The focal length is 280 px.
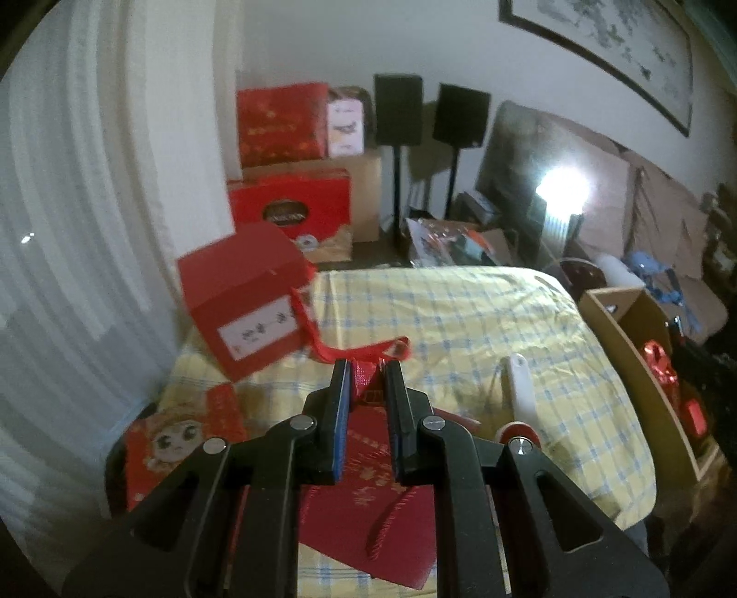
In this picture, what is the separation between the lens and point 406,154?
1045 millimetres

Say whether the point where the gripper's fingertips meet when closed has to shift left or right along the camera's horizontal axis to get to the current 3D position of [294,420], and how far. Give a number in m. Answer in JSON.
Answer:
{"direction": "left", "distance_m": 0.022}

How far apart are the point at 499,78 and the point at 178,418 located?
4.492 ft

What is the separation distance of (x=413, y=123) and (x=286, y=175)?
1.294 feet

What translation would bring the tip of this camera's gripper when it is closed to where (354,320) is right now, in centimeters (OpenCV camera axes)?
(-1.5, -0.4, 23.4)

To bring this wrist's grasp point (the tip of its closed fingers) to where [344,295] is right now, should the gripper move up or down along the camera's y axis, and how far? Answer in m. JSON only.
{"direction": "up", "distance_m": 0.036}

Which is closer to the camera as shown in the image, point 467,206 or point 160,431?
point 160,431

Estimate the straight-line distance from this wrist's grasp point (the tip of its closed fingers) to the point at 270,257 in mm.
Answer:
167

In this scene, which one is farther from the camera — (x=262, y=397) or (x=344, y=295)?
(x=344, y=295)

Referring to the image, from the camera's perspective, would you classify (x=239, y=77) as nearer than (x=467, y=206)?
Yes

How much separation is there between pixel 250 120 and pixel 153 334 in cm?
52.9

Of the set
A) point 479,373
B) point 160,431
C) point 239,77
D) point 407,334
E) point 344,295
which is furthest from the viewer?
point 239,77

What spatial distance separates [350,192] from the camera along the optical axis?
2.132ft

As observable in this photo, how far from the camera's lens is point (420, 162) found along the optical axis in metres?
1.066

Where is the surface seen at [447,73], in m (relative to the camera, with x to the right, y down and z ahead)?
(0.311, -0.857, 0.813)

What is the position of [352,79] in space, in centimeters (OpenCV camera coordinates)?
(-5.2, -80.4, 82.8)

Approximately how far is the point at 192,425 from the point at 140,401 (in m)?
0.343

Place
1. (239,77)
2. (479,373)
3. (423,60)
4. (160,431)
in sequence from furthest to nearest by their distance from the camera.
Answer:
(423,60) → (239,77) → (479,373) → (160,431)

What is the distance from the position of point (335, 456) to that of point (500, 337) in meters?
0.328

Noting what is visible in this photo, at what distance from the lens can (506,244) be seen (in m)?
0.839

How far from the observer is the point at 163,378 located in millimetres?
458

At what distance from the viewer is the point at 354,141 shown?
69.5 centimetres

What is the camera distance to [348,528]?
0.512 feet

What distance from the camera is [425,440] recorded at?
0.244 ft

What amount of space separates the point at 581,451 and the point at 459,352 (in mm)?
199

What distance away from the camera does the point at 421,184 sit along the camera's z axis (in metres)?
1.129

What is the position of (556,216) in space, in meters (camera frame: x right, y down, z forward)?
(0.498, -0.210, 0.604)
